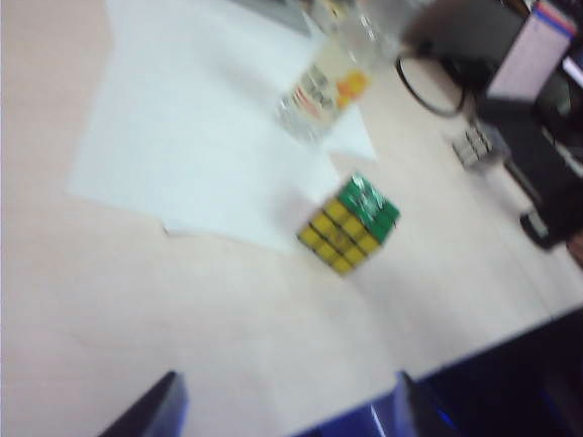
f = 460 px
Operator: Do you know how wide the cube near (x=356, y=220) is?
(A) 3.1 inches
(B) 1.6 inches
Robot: A
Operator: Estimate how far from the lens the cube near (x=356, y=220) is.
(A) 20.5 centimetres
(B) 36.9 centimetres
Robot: B
